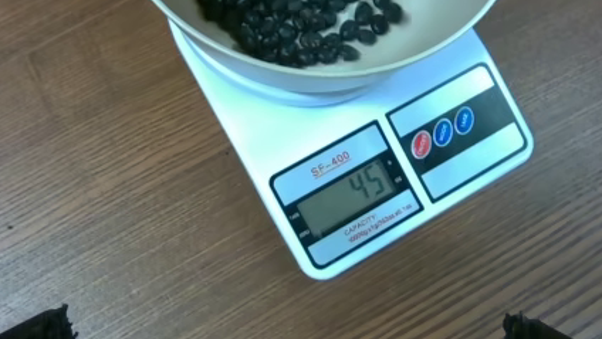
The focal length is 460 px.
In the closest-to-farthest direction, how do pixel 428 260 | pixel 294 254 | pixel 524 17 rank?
pixel 294 254
pixel 428 260
pixel 524 17

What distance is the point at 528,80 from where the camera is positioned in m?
0.29

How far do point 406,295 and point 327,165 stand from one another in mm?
88

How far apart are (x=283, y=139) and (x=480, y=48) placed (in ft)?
0.41

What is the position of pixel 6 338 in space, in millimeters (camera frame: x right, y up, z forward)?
(-49, -28, 75)

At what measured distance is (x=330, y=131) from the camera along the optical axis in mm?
246

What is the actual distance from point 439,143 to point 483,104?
1.38 inches

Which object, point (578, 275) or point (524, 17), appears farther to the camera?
point (524, 17)

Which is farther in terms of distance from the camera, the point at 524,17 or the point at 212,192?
the point at 524,17

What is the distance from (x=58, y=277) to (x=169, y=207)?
0.225 feet

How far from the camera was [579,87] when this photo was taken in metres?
0.29

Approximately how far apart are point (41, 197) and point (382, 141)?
0.19m

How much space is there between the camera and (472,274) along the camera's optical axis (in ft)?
0.87

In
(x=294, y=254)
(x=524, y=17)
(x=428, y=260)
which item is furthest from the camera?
(x=524, y=17)

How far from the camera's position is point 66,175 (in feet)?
0.83

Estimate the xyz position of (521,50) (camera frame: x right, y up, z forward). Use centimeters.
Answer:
(13.9, 7.5, 29.1)

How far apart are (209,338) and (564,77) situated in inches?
10.48

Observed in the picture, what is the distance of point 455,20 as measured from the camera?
0.634ft

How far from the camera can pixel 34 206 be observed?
9.85 inches

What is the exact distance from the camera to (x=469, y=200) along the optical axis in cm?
27.2

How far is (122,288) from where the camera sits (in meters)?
0.25

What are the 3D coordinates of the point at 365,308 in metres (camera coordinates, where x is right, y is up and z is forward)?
(0.036, -0.078, 0.256)

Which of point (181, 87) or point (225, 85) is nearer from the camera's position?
point (225, 85)
